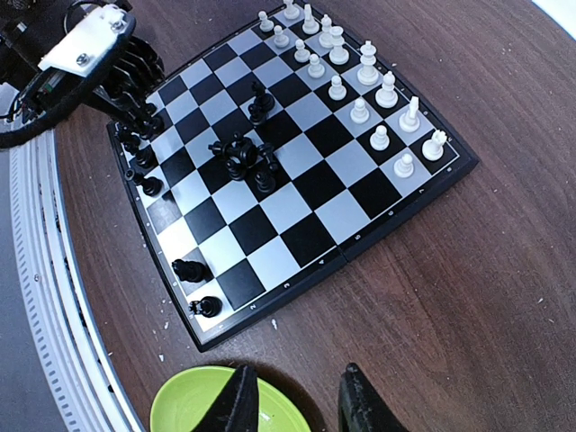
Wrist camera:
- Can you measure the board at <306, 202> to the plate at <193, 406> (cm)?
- Approx. 20.4 centimeters
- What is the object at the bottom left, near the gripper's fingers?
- It is a round green plate or shallow bowl.
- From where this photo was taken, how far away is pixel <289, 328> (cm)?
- Approx. 23.4 centimeters
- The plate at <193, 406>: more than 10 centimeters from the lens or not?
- Yes
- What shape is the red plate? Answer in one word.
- Green
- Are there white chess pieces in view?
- Yes, there are white chess pieces standing on the board.
